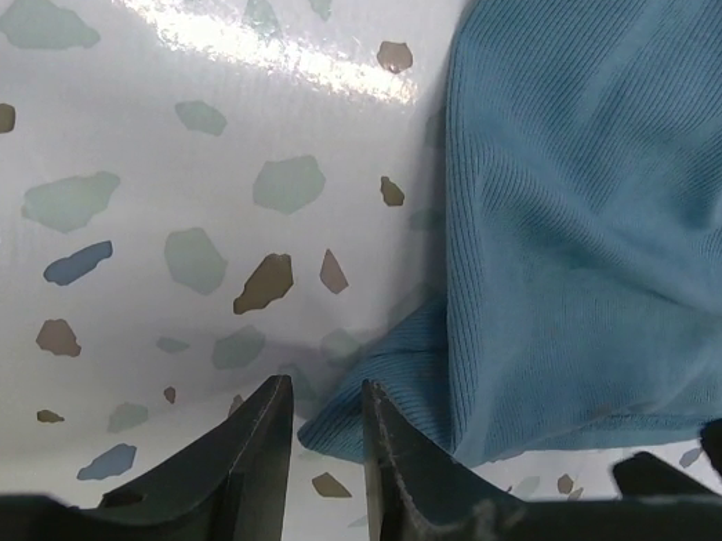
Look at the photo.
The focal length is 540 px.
Pixel (x=586, y=204) vs pixel (x=690, y=434): is the first one farther from the camera?

no

In this picture, how far from the camera is pixel (x=258, y=48)? Roughly is fine. Say it as you would aloud.

thirteen centimetres

Is pixel (x=692, y=533) or pixel (x=463, y=247) the nearer one?

pixel (x=692, y=533)

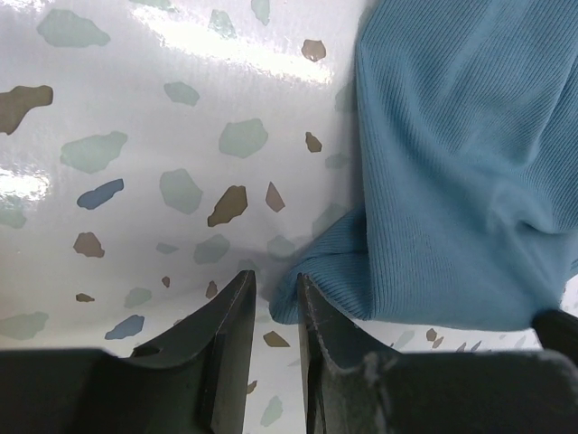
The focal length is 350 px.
Pixel (x=409, y=71) vs pixel (x=469, y=344): is the first one farther from the camera?

no

In this picture, how far from the camera is pixel (x=356, y=172)? Roughly is fine. Say it as you would aloud.

sixteen centimetres

Is pixel (x=388, y=165) or pixel (x=100, y=97) the nearer one?

pixel (x=100, y=97)

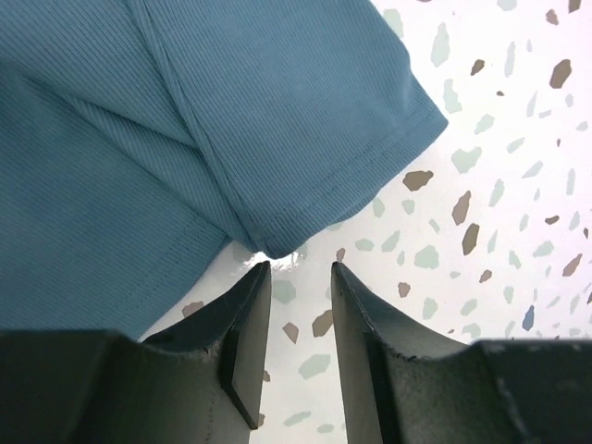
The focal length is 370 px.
Pixel (x=365, y=304) vs pixel (x=351, y=144): is the first one farther from the camera?

no

In this picture, how far from the camera is pixel (x=97, y=277)? Roughly is fine. Say it as you would aloud.

fourteen centimetres

Is pixel (x=470, y=225) or pixel (x=190, y=151) the nearer one?

pixel (x=190, y=151)

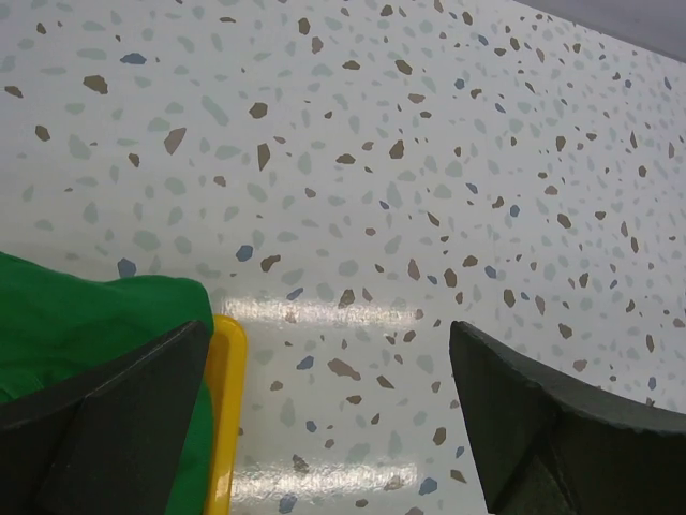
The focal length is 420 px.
Pixel (x=304, y=499) vs pixel (x=366, y=177): is the first one farther from the camera?

no

In this picture, how far from the camera is pixel (x=267, y=395)? Roughly is fine. Say it as you would aloud.

thirty-three centimetres

Is pixel (x=358, y=374) or pixel (x=668, y=356) the nearer one?

pixel (x=358, y=374)

